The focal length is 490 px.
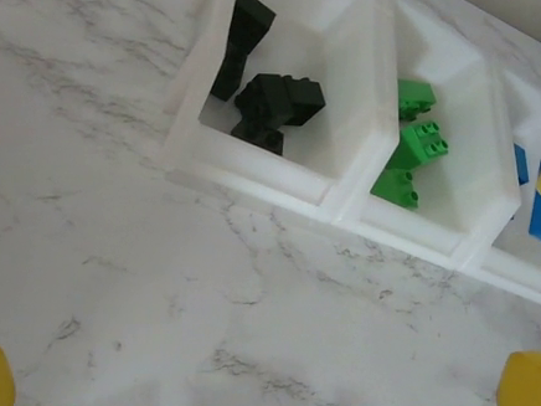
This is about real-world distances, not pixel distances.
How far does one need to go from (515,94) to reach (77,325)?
407 mm

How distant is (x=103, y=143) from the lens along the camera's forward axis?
0.935 feet

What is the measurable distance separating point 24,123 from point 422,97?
0.31 meters

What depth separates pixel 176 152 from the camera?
0.27 meters

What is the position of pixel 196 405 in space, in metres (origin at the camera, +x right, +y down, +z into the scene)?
(-0.040, 0.109, 0.257)

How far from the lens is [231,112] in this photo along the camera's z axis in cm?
34.3

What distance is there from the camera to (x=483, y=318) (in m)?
0.41

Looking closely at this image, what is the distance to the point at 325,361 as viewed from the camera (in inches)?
12.29

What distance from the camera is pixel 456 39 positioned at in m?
0.40

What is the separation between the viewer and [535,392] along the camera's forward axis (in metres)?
0.09

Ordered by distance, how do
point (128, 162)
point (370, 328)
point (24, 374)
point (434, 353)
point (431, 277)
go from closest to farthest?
point (24, 374)
point (128, 162)
point (370, 328)
point (434, 353)
point (431, 277)

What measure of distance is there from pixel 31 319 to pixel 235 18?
0.788ft

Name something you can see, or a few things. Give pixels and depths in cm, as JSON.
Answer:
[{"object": "white three-compartment tray", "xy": [354, 51], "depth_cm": 35.0}]

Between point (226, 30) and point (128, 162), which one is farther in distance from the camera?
point (128, 162)

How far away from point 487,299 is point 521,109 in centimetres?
17.8

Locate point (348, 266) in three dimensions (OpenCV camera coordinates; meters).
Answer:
(0.056, 0.046, 0.353)

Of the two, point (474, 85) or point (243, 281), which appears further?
point (474, 85)

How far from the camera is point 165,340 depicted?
10.27 inches
